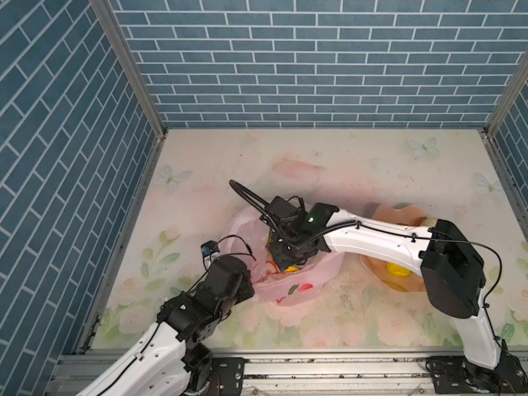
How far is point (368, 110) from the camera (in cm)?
121.2
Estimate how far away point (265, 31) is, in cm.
98.4
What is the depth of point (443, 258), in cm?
56.5
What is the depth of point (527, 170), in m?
1.078
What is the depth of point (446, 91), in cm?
115.3
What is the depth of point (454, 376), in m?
0.747
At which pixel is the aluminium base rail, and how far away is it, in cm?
(280, 391), 74.2 cm
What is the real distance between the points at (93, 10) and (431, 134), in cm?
108.6
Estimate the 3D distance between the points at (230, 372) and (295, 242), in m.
0.358
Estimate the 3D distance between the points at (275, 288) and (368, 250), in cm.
32.8
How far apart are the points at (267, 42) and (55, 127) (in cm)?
56.7
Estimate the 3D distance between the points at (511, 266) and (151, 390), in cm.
89.0
